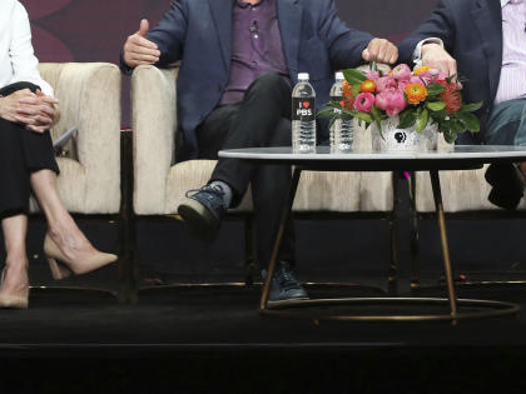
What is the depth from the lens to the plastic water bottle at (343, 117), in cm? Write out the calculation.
Opposite edges: (341, 71), (341, 153)
True size across the view: about 20.8 cm
Apparent size = 153 - 71 = 82 px
Focal length: about 3150 px
Distance from the camera = focal length * true size / apparent size = 3150 * 20.8 / 82 = 799.0 cm
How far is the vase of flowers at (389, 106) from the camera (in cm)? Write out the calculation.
Opposite edges: (327, 102), (479, 123)
True size across the view: about 37.0 cm
Apparent size = sqrt((479 - 327)^2 + (123 - 102)^2) = 153 px
Distance from the camera = focal length * true size / apparent size = 3150 * 37.0 / 153 = 761.8 cm
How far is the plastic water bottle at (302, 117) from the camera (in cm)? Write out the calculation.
Opposite edges: (304, 72), (303, 153)
True size across the view: about 20.8 cm
Apparent size = sqrt((304 - 303)^2 + (153 - 72)^2) = 81 px
Distance from the camera = focal length * true size / apparent size = 3150 * 20.8 / 81 = 808.9 cm
